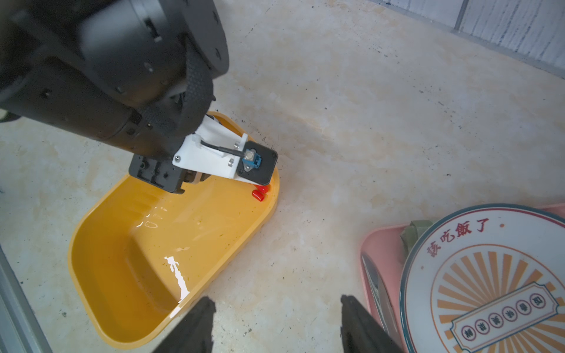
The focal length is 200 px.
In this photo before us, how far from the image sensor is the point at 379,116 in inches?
11.42

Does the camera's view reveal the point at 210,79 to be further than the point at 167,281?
No

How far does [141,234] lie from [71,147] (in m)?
0.23

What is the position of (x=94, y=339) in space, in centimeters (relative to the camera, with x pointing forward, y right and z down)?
(26.6, -24.8, 19.1)

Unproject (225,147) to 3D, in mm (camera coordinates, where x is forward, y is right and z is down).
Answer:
(174, -47, -32)

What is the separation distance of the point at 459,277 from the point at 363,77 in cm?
27.4

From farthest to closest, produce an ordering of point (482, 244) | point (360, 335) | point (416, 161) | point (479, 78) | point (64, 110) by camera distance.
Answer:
point (479, 78), point (416, 161), point (482, 244), point (64, 110), point (360, 335)

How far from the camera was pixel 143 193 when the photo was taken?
271 mm

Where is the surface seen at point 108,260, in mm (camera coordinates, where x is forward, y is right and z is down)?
(256, -221, 88)

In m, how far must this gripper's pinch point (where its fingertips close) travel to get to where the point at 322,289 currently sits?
0.17

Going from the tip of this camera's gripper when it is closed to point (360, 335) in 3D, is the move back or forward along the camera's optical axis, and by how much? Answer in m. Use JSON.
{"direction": "back", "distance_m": 0.023}

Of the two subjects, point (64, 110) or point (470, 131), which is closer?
point (64, 110)

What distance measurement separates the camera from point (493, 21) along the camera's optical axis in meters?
0.29

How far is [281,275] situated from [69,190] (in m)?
0.38

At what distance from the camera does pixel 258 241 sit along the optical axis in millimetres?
266

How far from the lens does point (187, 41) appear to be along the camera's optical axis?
0.09 m

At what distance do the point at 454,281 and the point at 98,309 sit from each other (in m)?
0.37

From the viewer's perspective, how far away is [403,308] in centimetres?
19.7

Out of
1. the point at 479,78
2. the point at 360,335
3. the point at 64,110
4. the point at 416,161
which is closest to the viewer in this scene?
the point at 360,335

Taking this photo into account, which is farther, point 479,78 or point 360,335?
point 479,78

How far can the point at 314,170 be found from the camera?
28.1 cm

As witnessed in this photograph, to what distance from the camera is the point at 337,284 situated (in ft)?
0.78

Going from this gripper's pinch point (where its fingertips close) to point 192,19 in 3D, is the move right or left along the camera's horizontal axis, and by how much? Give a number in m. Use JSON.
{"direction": "left", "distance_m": 0.039}

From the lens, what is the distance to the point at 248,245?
0.27 m

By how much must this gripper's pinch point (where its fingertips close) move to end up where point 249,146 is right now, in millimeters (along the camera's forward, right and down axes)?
(88, -28, -85)

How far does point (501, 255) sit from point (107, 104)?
0.36 metres

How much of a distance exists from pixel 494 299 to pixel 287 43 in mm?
427
